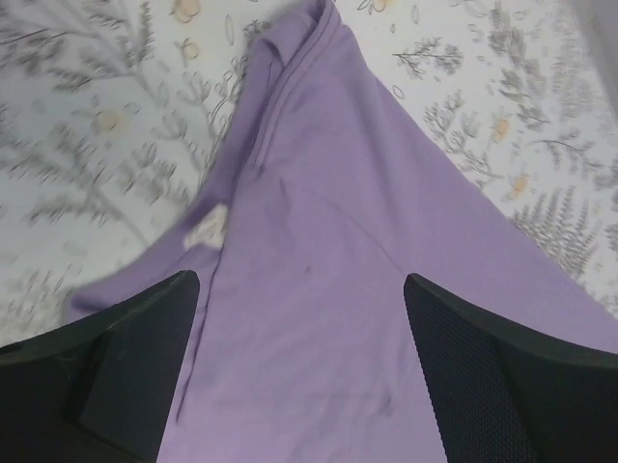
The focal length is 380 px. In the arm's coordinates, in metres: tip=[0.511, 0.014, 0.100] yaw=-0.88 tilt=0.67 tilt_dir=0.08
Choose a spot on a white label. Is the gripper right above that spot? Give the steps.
White label: at (209, 231)
Where the gripper would land: (236, 218)
Gap right in the picture ≈ -0.016 m
Gap up in the picture ≈ -0.007 m
Picture right, in the arm's axes = (cos(yaw), sin(yaw)) = (cos(-0.88), sin(-0.88)) = (0.637, -0.771)
Picture up, in the arm's axes = (-sin(yaw), cos(yaw)) = (0.771, 0.637)
Move = gap right × picture right + gap up × picture up = -0.016 × (0.637, -0.771) + (-0.007) × (0.771, 0.637) = (-0.016, 0.008) m
Target = tip + move = (0.511, 0.014) + (-0.016, 0.008) = (0.495, 0.022) m
Length of the move = √((-0.016)² + 0.008²) = 0.018 m
Lined up (within 0.02 m)? 0.018 < 0.02, so yes
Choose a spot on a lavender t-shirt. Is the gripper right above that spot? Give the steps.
Lavender t-shirt: at (333, 202)
Where the gripper would land: (236, 218)
Gap right in the picture ≈ 0.066 m
Gap up in the picture ≈ 0.003 m
Picture right, in the arm's axes = (cos(yaw), sin(yaw)) = (cos(-0.88), sin(-0.88)) = (0.637, -0.771)
Picture up, in the arm's axes = (-sin(yaw), cos(yaw)) = (0.771, 0.637)
Move = gap right × picture right + gap up × picture up = 0.066 × (0.637, -0.771) + 0.003 × (0.771, 0.637) = (0.044, -0.049) m
Target = tip + move = (0.511, 0.014) + (0.044, -0.049) = (0.555, -0.035) m
Length of the move = √(0.044² + (-0.049)²) = 0.066 m
Lined up (within 0.02 m)? 0.066 ≥ 0.02, so no
